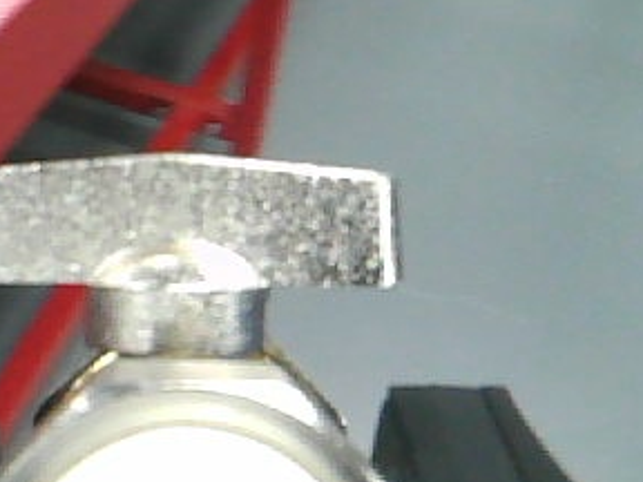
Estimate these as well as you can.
<question>Compare point column 360, row 10 with the silver valve at column 175, row 331: which one is closer to the camera?
(A) the silver valve at column 175, row 331 (B) point column 360, row 10</question>
<answer>(A) the silver valve at column 175, row 331</answer>
<question>What depth would a depth sensor at the camera report for point column 373, row 112?
(A) 7 ft (B) 4 ft</question>
<answer>(A) 7 ft</answer>
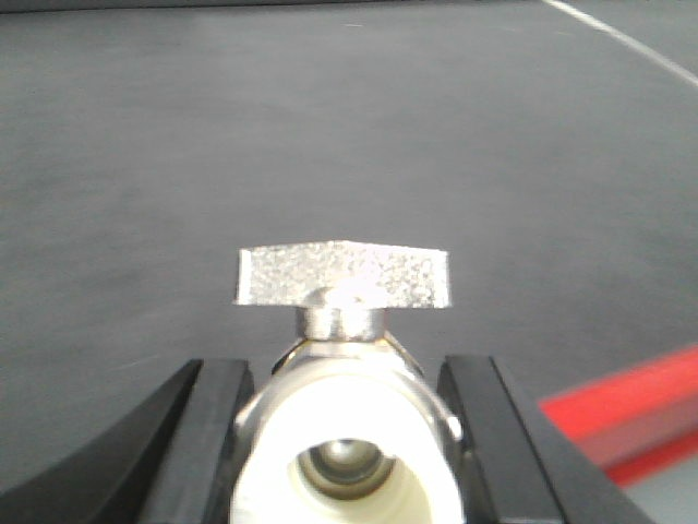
<question>Compare the belt at column 327, row 131 with the flat silver handle at column 344, row 275: which one is closer to the camera?
(A) the flat silver handle (B) the belt</question>
<answer>(A) the flat silver handle</answer>
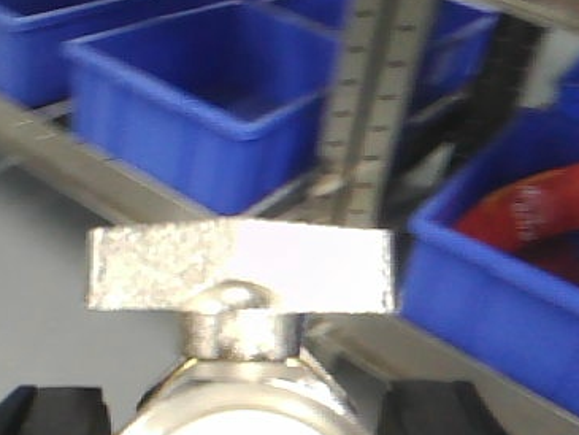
<question>Compare point column 262, row 138 with the valve at column 241, row 419: which one is closer to the camera?
(A) the valve at column 241, row 419 (B) point column 262, row 138</question>
<answer>(A) the valve at column 241, row 419</answer>
